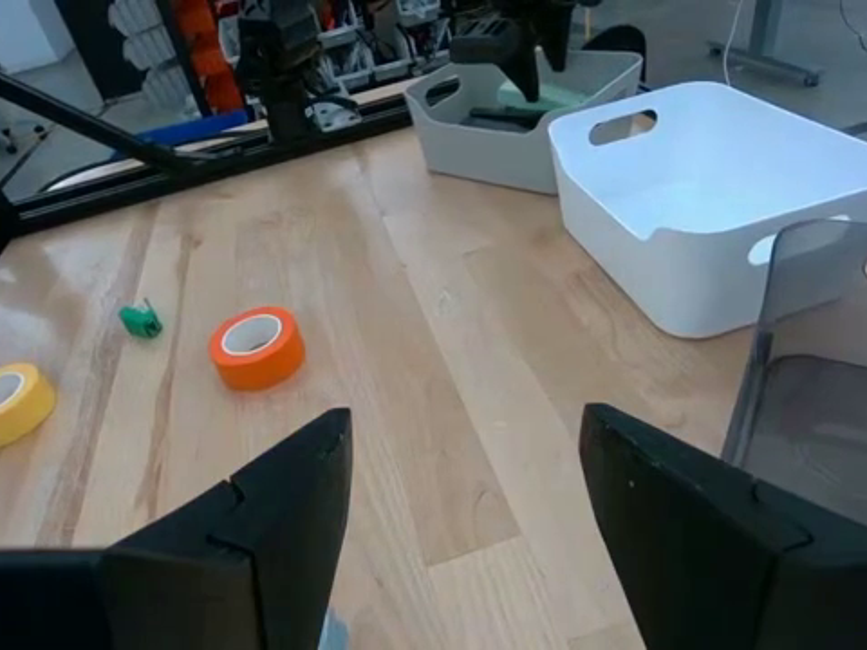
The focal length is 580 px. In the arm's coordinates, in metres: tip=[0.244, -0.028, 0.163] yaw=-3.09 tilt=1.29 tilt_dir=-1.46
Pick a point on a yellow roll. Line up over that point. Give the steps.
Yellow roll: pixel (2, 405)
Going straight down, the gripper lands: below the picture
Gap right in the picture: about -0.319 m
Gap up in the picture: about 0.202 m
Picture right, in the arm's axes = (cos(yaw), sin(yaw)) = (cos(-3.09), sin(-3.09)) = (-0.999, -0.052)
Picture up, in the arm's axes = (-sin(yaw), cos(yaw)) = (0.052, -0.999)
Move = gap right * picture right + gap up * picture up = -0.319 * (-0.999, -0.052) + 0.202 * (0.052, -0.999) = (0.329, -0.185) m
Goal = tip + move = (0.244, -0.028) + (0.329, -0.185) = (0.573, -0.213) m
Distance to move = sqrt(0.329^2 + (-0.185)^2) = 0.377 m
Lined up already (within 0.02 m)? 0.377 >= 0.02, so no
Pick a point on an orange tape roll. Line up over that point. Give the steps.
Orange tape roll: pixel (255, 342)
Going straight down, the gripper lands: below the picture
Gap right in the picture: about -0.151 m
Gap up in the picture: about 0.242 m
Picture right, in the arm's axes = (cos(yaw), sin(yaw)) = (cos(-3.09), sin(-3.09)) = (-0.999, -0.052)
Picture up, in the arm's axes = (-sin(yaw), cos(yaw)) = (0.052, -0.999)
Move = gap right * picture right + gap up * picture up = -0.151 * (-0.999, -0.052) + 0.242 * (0.052, -0.999) = (0.163, -0.234) m
Goal = tip + move = (0.244, -0.028) + (0.163, -0.234) = (0.407, -0.262) m
Distance to move = sqrt(0.163^2 + (-0.234)^2) = 0.285 m
Lined up already (within 0.02 m)? 0.285 >= 0.02, so no
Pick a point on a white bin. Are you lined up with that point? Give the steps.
White bin: pixel (681, 195)
Going straight down, the gripper lands: below the picture
Gap right in the picture: about 0.183 m
Gap up in the picture: about 0.364 m
Picture right, in the arm's axes = (cos(yaw), sin(yaw)) = (cos(-3.09), sin(-3.09)) = (-0.999, -0.052)
Picture up, in the arm's axes = (-sin(yaw), cos(yaw)) = (0.052, -0.999)
Move = gap right * picture right + gap up * picture up = 0.183 * (-0.999, -0.052) + 0.364 * (0.052, -0.999) = (-0.164, -0.373) m
Goal = tip + move = (0.244, -0.028) + (-0.164, -0.373) = (0.080, -0.401) m
Distance to move = sqrt((-0.164)^2 + (-0.373)^2) = 0.407 m
Lined up (within 0.02 m)? 0.407 >= 0.02, so no
